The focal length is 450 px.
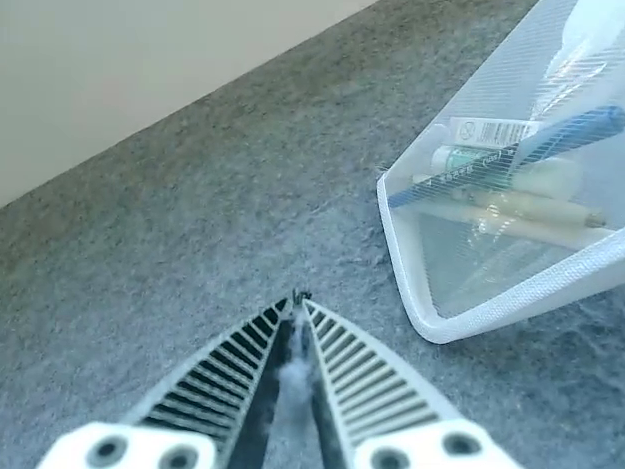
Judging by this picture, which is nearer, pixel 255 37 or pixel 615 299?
pixel 615 299

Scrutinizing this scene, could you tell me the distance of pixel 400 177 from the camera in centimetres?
31.7

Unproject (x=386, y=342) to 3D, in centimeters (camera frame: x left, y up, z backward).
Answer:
(-4.3, -6.2, -26.2)

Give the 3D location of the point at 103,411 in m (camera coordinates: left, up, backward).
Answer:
(0.138, -0.117, -0.298)

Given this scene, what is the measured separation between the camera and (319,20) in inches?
19.27

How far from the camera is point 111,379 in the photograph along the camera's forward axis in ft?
1.022

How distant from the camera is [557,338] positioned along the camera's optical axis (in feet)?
0.764

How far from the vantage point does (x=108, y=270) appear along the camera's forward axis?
378 millimetres

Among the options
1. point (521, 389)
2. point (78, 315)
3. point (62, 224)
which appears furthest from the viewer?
point (62, 224)

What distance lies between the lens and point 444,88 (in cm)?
37.3

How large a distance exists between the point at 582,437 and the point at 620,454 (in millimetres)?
16

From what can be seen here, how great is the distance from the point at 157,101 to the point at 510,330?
1.398 ft

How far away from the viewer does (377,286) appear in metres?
0.284

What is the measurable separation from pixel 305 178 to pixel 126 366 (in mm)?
191

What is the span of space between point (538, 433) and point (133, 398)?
9.39 inches

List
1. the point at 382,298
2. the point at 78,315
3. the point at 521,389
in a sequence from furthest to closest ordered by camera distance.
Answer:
the point at 78,315 > the point at 382,298 > the point at 521,389

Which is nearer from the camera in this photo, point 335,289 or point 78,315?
point 335,289

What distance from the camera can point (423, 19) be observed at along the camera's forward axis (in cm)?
44.3

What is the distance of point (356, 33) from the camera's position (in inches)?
18.46

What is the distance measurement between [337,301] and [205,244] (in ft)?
0.421

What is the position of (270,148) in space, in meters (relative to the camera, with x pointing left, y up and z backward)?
(0.038, 0.077, -0.403)

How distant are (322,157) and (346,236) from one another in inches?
3.49

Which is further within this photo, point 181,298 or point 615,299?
point 181,298
